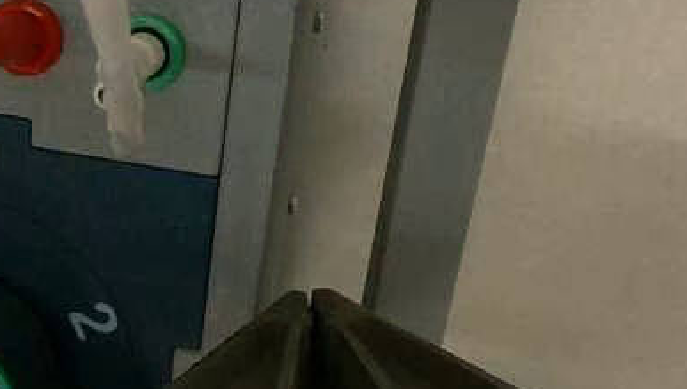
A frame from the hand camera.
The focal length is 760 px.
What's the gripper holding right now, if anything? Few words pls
nothing visible

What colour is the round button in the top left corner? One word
Red

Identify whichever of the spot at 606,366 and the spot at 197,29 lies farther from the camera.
Of the spot at 606,366 and the spot at 197,29, the more distant from the viewpoint is the spot at 606,366.

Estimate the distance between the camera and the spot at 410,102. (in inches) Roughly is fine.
The z-distance from the camera to the spot at 410,102 is 5 inches.

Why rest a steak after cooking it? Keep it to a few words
so it keeps its juices

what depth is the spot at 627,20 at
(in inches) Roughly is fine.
Along the camera's viewing axis, the spot at 627,20 is 7 inches out.

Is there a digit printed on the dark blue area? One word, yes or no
Yes

